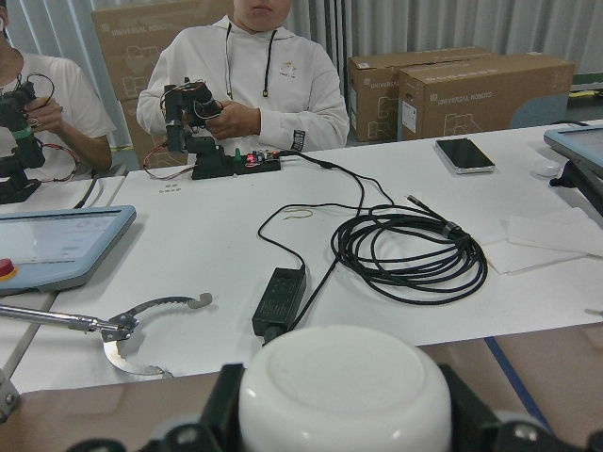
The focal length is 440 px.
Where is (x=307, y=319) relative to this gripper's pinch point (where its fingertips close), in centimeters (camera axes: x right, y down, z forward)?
(-0.6, 6.5, 41.4)

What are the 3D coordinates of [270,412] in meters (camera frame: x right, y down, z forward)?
(-0.008, 0.047, 0.111)

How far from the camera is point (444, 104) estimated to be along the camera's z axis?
2427 millimetres

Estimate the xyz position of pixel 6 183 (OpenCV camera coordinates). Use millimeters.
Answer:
(-639, -92, 937)

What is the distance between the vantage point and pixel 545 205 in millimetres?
757

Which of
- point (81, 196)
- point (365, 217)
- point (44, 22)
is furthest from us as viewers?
point (44, 22)

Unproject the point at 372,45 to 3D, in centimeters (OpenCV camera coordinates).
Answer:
(48.5, -126.6, 307.2)

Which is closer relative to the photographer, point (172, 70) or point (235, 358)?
point (235, 358)

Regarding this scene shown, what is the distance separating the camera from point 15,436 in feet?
1.23

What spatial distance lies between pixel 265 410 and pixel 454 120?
2604 mm

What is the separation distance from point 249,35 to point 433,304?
0.97m

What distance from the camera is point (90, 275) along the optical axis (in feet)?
2.19

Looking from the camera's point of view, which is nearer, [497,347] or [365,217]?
[497,347]

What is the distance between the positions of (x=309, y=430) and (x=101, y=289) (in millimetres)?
638

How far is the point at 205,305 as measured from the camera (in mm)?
612

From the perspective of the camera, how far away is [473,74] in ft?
7.93

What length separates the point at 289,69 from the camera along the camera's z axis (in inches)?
49.04

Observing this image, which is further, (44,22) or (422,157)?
(44,22)

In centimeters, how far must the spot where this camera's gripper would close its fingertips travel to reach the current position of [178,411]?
27.7

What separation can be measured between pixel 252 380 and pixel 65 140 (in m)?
1.29

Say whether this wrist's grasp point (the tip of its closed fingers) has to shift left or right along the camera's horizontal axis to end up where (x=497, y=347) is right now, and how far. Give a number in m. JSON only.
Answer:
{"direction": "right", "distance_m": 0.172}

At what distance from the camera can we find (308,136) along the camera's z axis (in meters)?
1.22

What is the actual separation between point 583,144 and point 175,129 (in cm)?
84.6

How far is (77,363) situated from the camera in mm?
539

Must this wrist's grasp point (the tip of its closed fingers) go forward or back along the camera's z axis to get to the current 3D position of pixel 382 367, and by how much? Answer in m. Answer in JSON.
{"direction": "back", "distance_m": 0.034}

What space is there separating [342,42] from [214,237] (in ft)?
8.54

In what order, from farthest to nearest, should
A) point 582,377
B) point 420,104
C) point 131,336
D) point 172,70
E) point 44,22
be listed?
point 44,22 > point 420,104 > point 172,70 > point 131,336 > point 582,377
